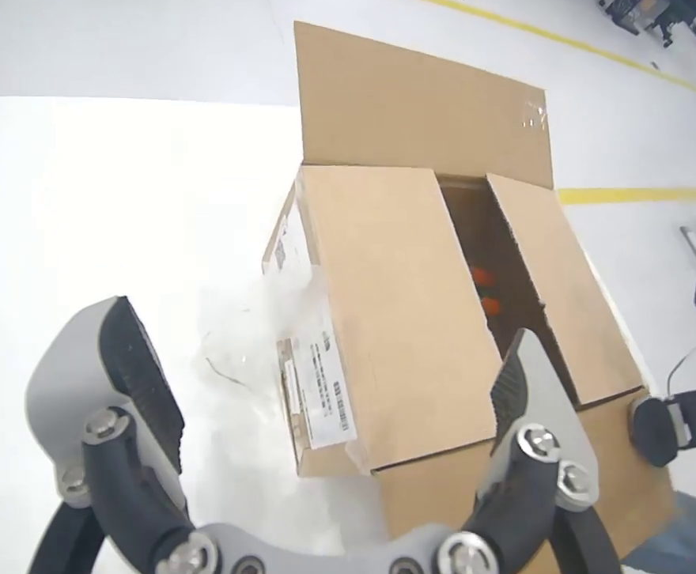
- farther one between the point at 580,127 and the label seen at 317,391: The point at 580,127.
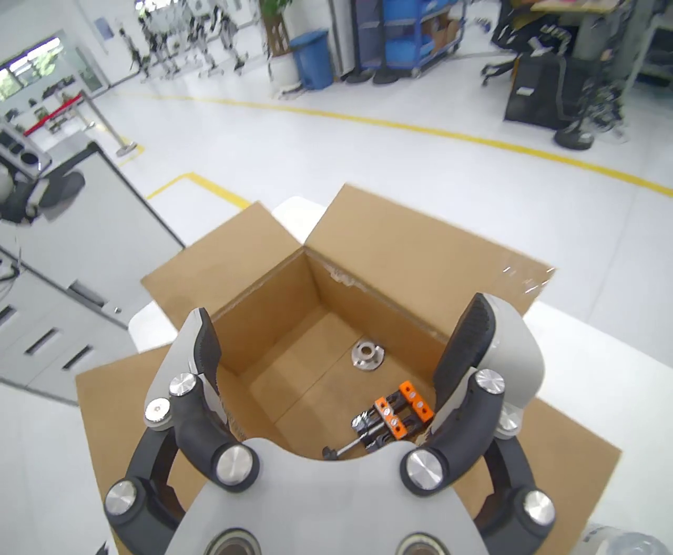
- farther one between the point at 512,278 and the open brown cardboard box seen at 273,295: The open brown cardboard box seen at 273,295.
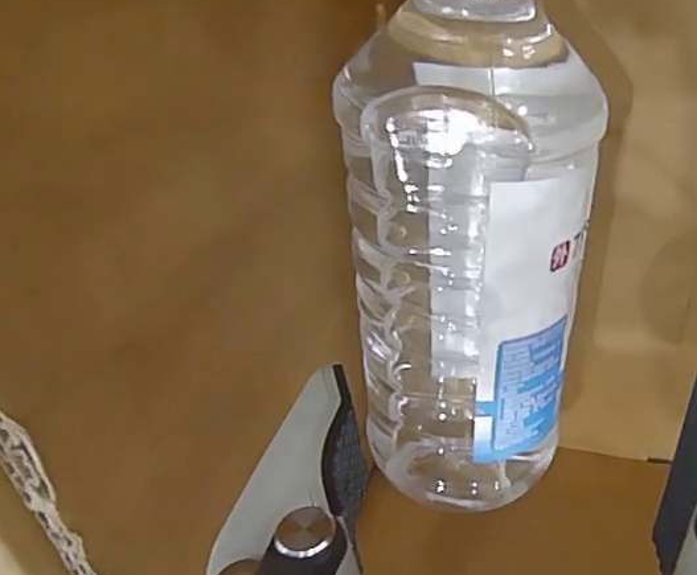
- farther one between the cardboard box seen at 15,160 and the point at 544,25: The point at 544,25.
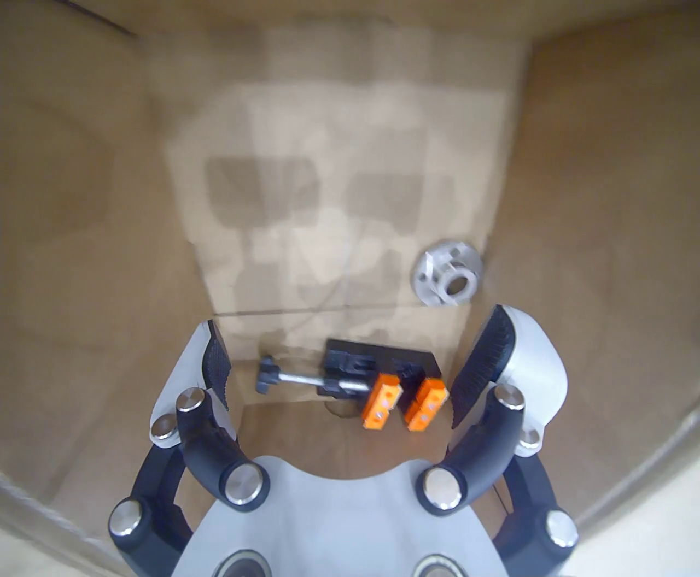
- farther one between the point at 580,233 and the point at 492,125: The point at 492,125.
